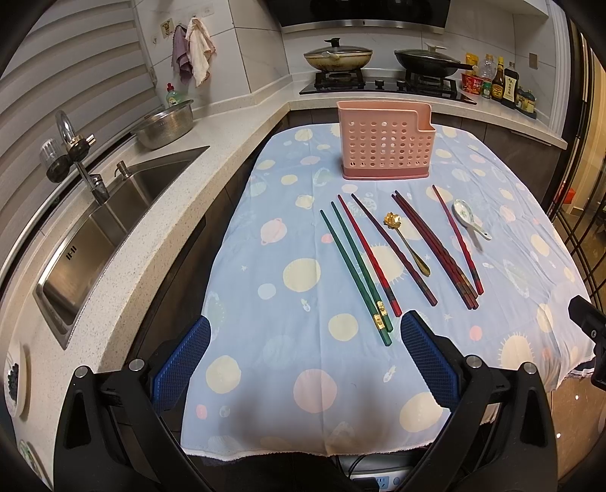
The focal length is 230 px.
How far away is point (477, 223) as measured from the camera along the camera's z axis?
0.32 m

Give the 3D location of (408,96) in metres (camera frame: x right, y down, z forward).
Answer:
(0.389, -0.556, 0.676)

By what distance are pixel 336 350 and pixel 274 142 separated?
56.9 centimetres

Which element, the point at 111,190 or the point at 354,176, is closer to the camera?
the point at 354,176

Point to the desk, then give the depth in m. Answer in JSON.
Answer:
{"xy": [265, 397], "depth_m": 0.207}

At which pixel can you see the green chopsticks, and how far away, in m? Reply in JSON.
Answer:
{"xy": [355, 277], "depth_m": 0.292}

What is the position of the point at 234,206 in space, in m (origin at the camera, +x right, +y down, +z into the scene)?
(-0.166, -0.095, 0.537)

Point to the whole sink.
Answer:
[99,235]

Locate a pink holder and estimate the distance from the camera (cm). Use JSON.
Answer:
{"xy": [384, 148], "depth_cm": 37.9}

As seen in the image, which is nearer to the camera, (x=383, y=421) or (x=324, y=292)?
(x=383, y=421)

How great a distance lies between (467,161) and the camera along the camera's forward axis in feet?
1.47

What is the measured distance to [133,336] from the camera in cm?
24.0

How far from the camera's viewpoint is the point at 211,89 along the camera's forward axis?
0.75 meters

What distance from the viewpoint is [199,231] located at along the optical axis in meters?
0.39

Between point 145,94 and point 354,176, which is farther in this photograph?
point 145,94

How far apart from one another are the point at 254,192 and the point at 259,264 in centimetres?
18.2

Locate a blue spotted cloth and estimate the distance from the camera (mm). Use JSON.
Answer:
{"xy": [303, 273], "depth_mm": 310}

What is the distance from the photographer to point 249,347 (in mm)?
249

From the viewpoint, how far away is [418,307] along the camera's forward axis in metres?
0.25

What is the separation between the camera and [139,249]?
0.30 metres

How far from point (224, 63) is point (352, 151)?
70.9 cm

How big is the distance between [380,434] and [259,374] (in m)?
0.15
